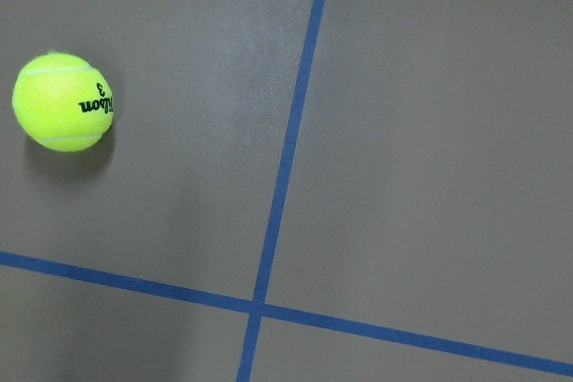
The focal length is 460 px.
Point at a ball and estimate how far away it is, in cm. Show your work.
Pixel: (61, 96)
Edge pixels: (32, 138), (91, 66)
Apparent size = √((91 - 32)² + (138 - 66)²) = 93 px
True size ≈ 6.6 cm
Distance = focal length · true size / apparent size = 460 · 6.6 / 93 = 32.6 cm
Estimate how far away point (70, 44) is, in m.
0.377
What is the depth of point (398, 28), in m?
0.402
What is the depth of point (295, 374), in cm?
35.7
